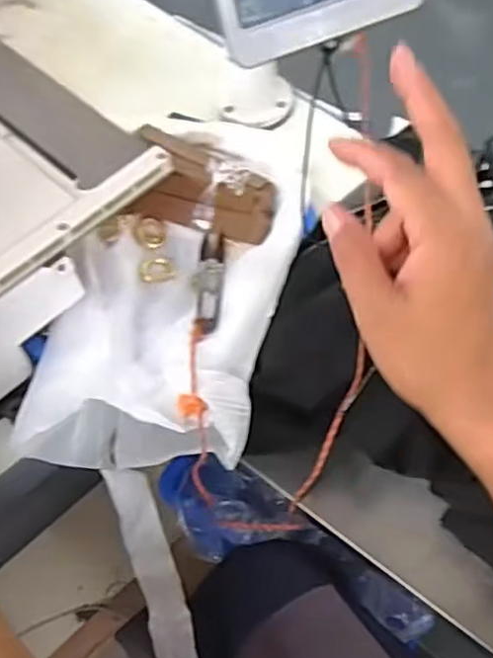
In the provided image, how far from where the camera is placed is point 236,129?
2.321 feet

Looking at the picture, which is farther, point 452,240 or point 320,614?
point 320,614

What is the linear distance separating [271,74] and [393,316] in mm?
529

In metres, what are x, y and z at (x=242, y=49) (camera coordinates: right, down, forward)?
(0.000, -0.183, 0.513)

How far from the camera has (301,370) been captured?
589mm

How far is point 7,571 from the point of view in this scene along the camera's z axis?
114.4cm

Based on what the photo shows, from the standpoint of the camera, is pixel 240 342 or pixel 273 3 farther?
pixel 240 342

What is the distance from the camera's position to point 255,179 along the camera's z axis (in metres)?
0.657

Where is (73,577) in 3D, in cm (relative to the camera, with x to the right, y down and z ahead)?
(-30.0, 43.4, 111.7)

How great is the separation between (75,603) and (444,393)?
0.972 metres

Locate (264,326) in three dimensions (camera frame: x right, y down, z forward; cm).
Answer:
(1.7, 0.3, 58.8)

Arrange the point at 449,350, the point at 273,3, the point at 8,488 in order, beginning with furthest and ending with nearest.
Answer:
the point at 8,488
the point at 273,3
the point at 449,350

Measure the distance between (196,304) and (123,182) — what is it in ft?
0.359

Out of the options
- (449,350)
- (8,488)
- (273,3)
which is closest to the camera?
(449,350)

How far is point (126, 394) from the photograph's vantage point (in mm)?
535

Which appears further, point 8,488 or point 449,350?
point 8,488

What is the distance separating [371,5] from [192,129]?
22.5 centimetres

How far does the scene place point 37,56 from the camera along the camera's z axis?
35.23 inches

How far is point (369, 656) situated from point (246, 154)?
1.578 feet

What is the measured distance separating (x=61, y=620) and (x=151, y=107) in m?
0.802

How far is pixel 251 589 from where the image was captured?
65.8cm

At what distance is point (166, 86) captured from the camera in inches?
32.33

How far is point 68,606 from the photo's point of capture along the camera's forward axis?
1.088m
